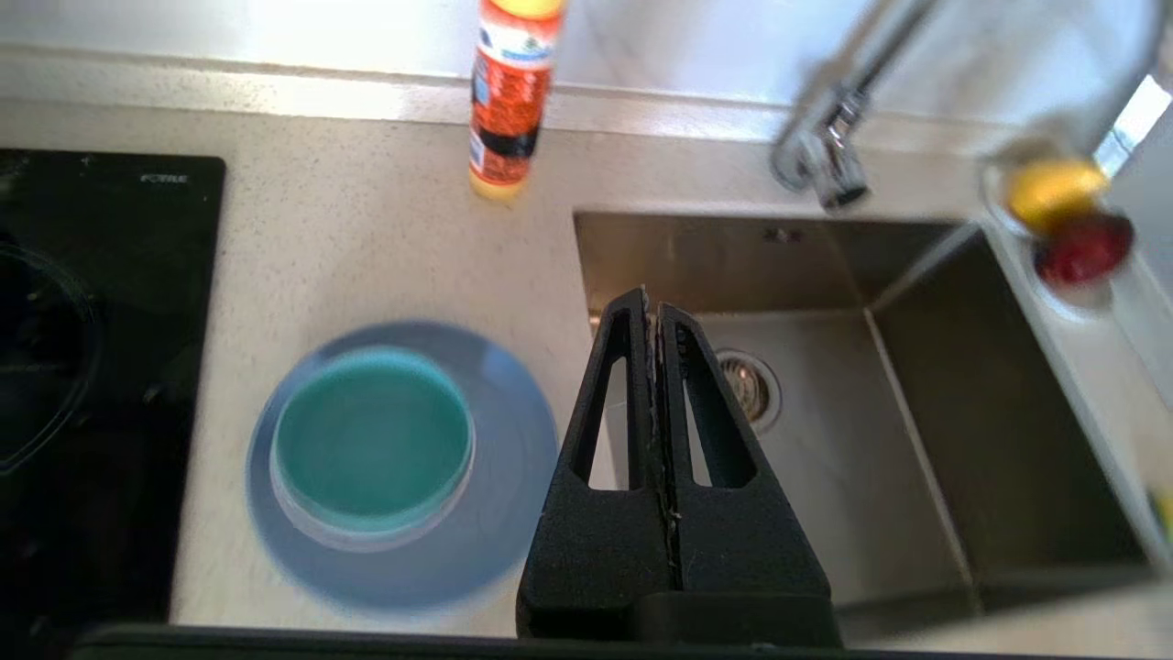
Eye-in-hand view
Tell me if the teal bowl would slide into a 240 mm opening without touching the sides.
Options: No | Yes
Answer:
Yes
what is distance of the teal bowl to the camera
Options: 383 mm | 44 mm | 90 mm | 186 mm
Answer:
383 mm
